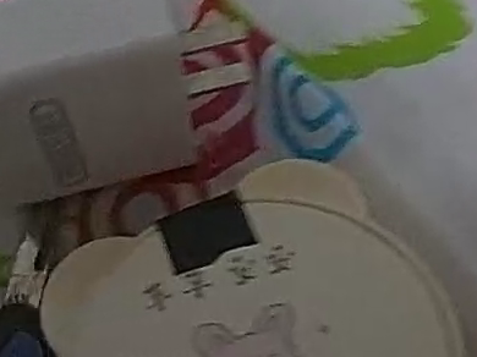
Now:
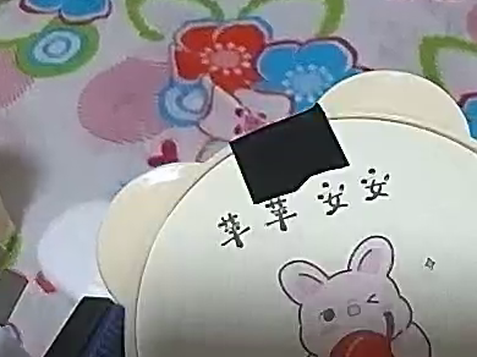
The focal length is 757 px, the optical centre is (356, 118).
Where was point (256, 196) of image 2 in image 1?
moved
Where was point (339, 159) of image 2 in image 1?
moved
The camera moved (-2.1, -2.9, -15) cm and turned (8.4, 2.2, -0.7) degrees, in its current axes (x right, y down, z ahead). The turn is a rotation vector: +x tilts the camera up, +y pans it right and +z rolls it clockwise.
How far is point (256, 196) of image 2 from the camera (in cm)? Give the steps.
In image 1: it moved, so can't triangulate
Depth ≈ 12.3 cm
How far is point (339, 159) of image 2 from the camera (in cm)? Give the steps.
In image 1: it moved, so can't triangulate
Depth ≈ 12.7 cm
